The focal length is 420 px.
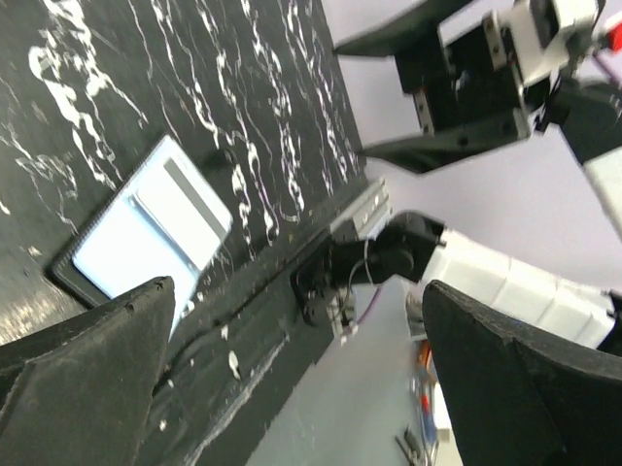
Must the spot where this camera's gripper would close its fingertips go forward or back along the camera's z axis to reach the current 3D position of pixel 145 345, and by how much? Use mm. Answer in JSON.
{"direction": "back", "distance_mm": 29}

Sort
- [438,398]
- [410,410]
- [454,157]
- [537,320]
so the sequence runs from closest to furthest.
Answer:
1. [454,157]
2. [537,320]
3. [410,410]
4. [438,398]

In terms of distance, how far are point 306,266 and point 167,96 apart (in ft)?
0.830

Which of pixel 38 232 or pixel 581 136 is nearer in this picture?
pixel 38 232

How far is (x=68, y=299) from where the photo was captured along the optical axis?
0.866 ft

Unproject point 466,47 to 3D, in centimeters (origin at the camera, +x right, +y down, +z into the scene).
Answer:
(12.7, -15.2, 34.6)

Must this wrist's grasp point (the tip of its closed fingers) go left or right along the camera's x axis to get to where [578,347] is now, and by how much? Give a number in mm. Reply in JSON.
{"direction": "right", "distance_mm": 61}

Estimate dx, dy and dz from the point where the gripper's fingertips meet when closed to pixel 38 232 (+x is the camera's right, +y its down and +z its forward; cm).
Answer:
(-16.3, -1.9, 10.4)

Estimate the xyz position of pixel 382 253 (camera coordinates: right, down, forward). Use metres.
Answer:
(0.084, 0.025, 0.500)

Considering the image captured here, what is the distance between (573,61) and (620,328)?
0.297 metres

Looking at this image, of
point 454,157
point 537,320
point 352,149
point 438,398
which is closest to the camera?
point 454,157

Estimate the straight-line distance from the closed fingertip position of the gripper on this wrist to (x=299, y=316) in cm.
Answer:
36.0

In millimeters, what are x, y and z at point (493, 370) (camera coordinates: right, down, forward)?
(41, 31, 95)

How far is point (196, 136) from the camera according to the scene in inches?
15.27

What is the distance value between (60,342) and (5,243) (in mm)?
197

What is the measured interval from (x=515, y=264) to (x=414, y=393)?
43.7cm

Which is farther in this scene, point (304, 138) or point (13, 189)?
point (304, 138)

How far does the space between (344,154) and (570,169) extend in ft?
1.178

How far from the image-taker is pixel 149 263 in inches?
12.29

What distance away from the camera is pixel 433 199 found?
0.784 m

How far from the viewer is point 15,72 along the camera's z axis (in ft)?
0.833

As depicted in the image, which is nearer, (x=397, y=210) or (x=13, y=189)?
(x=13, y=189)

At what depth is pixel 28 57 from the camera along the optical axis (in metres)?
0.262

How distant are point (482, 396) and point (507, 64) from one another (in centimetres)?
30.2

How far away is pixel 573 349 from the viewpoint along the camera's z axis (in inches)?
3.30

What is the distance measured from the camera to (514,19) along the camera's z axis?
0.326 m

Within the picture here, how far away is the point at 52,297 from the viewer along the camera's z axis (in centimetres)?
25.5
